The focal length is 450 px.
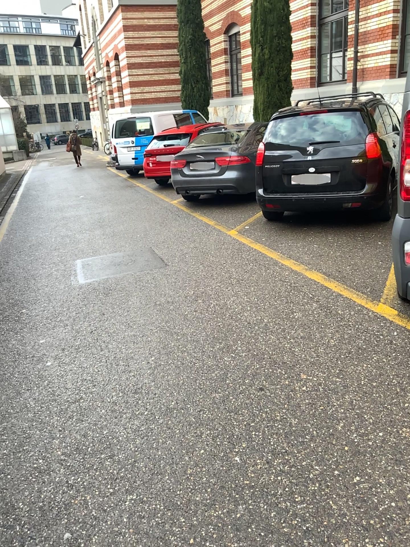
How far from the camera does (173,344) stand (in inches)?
133

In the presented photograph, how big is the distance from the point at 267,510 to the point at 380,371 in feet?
4.06

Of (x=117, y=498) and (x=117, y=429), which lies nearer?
(x=117, y=498)

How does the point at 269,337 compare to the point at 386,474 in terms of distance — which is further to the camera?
the point at 269,337

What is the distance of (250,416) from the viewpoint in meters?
2.48

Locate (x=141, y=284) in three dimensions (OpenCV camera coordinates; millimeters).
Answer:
(-653, 173, 4699)

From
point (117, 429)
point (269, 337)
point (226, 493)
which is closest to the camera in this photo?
point (226, 493)

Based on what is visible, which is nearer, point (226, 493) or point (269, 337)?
point (226, 493)

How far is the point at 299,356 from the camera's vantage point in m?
3.02

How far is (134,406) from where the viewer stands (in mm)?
2674

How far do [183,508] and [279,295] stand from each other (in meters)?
2.38

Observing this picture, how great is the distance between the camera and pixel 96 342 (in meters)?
3.54

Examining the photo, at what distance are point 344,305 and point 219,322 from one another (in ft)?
3.37

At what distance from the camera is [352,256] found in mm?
4805

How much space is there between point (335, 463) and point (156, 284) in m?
2.88

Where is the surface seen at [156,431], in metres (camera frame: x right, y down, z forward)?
(-0.26, 0.88, 2.43)

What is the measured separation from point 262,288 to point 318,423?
1.96 metres

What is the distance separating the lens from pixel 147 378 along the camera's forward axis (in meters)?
2.95

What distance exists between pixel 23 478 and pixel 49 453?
18 centimetres

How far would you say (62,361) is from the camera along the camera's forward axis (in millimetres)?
3305

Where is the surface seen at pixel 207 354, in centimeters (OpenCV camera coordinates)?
(2, 61, 318)

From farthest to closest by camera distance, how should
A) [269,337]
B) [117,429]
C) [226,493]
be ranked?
[269,337] → [117,429] → [226,493]

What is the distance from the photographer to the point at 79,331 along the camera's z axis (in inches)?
148
